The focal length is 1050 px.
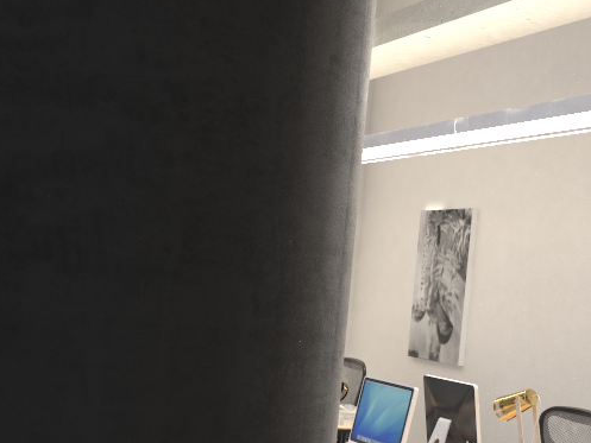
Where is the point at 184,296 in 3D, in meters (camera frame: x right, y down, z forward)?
(-0.09, 0.06, 0.82)

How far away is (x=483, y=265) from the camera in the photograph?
7.74 m

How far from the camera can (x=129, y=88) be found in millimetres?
806

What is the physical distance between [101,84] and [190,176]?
0.09 meters

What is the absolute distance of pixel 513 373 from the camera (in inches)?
286

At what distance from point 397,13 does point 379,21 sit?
206mm

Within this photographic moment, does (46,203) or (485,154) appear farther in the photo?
(485,154)

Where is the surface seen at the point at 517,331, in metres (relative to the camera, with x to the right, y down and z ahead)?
(1.55, 0.77, 7.27)

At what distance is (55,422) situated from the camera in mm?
784

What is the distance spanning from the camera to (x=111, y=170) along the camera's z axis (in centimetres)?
80

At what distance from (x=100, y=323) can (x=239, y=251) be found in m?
0.13

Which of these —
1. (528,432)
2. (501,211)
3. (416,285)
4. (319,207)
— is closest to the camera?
(319,207)

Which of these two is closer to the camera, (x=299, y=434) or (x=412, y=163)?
(x=299, y=434)

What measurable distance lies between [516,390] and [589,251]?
1.15 metres

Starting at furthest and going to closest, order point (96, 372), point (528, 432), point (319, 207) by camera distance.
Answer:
point (528, 432) → point (319, 207) → point (96, 372)

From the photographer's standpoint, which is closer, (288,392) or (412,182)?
(288,392)

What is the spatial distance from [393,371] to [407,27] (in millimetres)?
3543

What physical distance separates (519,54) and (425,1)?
1.93 meters

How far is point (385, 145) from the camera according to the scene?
5998 millimetres

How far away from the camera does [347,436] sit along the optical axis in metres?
7.95

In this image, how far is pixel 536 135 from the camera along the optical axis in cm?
477

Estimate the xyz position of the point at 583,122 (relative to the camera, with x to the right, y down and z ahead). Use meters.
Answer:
(1.22, -0.42, 4.47)

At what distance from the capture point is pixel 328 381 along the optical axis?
951mm
